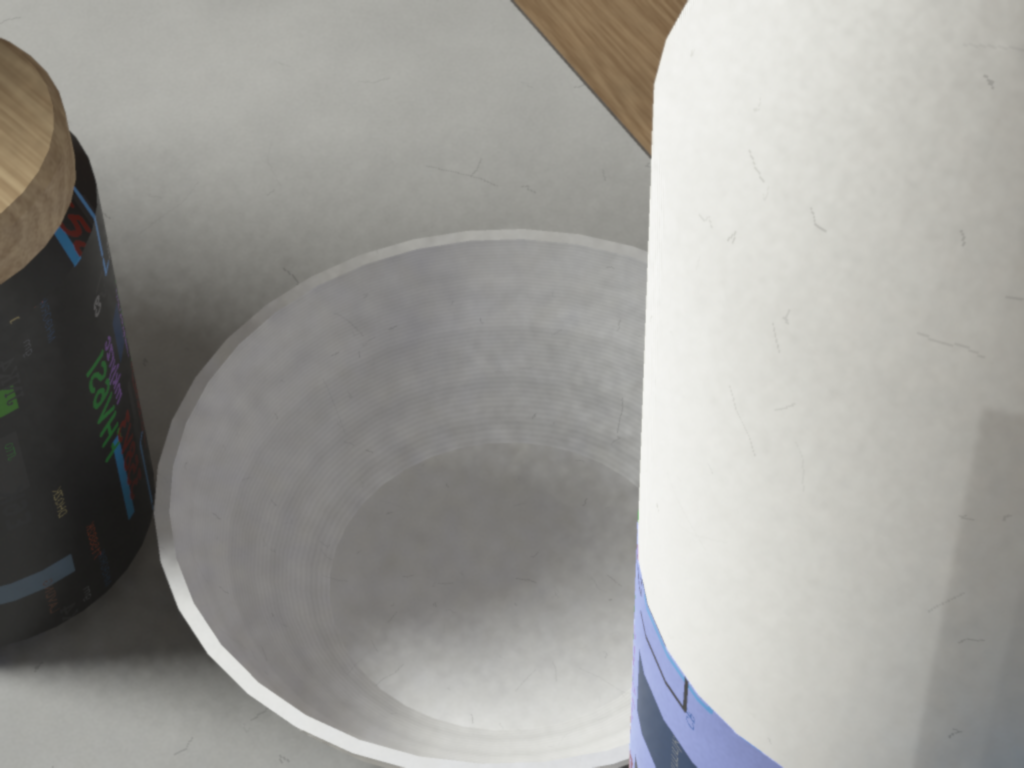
In this image, the depth of the bowl at (425, 501) is roughly 532 millimetres.
In this image, the depth of the surface at (732, 351) is roughly 267 millimetres.
In this image, the depth of the surface at (551, 588) is roughly 516 millimetres.
In this image, the depth of the surface at (533, 710) is roughly 497 millimetres.
